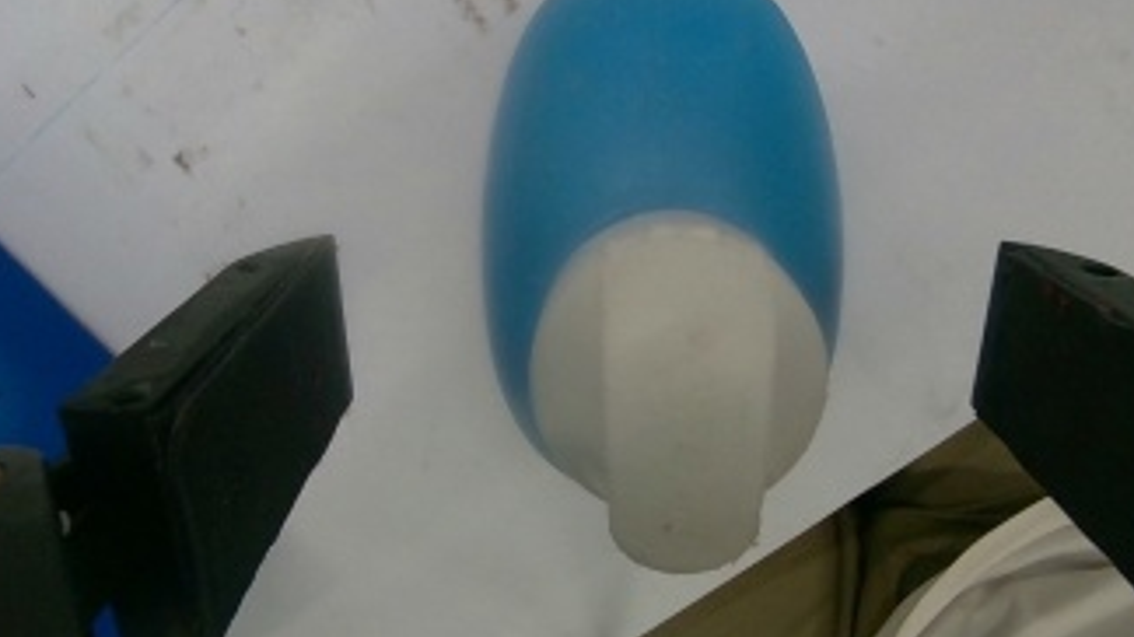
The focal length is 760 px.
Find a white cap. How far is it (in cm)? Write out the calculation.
Position in the image: (680, 397)
Opposite edges: (605, 499), (751, 236)
Span in the image = sqrt((751 - 605)^2 + (499 - 236)^2) = 301 px
Real span: about 3.1 cm
Depth = focal length * real span / span in the image = 760 * 3.1 / 301 = 7.8 cm
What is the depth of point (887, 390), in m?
0.279
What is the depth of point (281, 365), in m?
0.083
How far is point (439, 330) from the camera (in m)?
0.277
